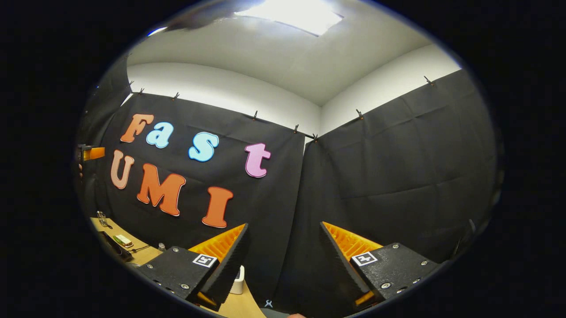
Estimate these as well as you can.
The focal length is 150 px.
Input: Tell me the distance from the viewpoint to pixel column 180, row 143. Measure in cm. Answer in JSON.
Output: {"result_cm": 81.2}
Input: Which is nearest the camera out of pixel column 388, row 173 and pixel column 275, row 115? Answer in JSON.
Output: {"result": "pixel column 388, row 173"}
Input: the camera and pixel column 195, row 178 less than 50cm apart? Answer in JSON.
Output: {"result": false}
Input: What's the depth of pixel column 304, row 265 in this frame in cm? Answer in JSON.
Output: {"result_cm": 70.2}
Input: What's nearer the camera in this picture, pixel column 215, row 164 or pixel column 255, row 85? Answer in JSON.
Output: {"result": "pixel column 215, row 164"}
